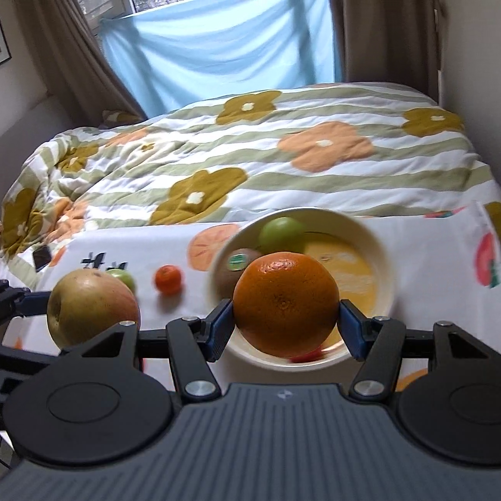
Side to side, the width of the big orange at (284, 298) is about 0.048 meters.
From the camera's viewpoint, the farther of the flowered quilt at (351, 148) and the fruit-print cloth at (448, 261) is the flowered quilt.
